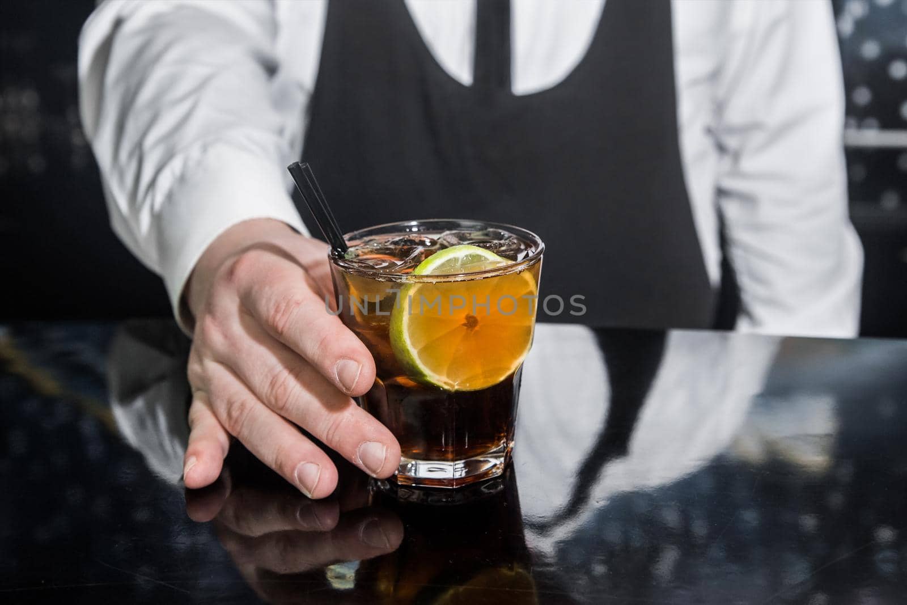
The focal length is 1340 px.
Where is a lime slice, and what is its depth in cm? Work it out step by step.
Position in the image: (465, 321)
Edge pixels: (403, 364), (537, 269)
Span in pixels = √((537 - 403)² + (364 - 269)²) = 164 px
Real span ≈ 6.3 cm
Distance = focal length · real span / span in pixels = 1340 · 6.3 / 164 = 51.5 cm
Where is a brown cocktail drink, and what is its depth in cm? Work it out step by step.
Position in the image: (444, 338)
Edge pixels: (431, 220), (458, 485)
Span in pixels = √((458 - 431)² + (485 - 220)²) = 266 px
Real span ≈ 10.5 cm
Distance = focal length · real span / span in pixels = 1340 · 10.5 / 266 = 52.9 cm
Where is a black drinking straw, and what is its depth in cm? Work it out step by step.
Position in the image: (317, 204)
Edge pixels: (294, 161), (343, 252)
Span in pixels = √((343 - 294)² + (252 - 161)²) = 103 px
Real span ≈ 4.2 cm
Distance = focal length · real span / span in pixels = 1340 · 4.2 / 103 = 54.6 cm
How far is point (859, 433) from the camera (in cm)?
57.4
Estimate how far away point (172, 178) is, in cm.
72.1
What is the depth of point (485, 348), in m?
0.521
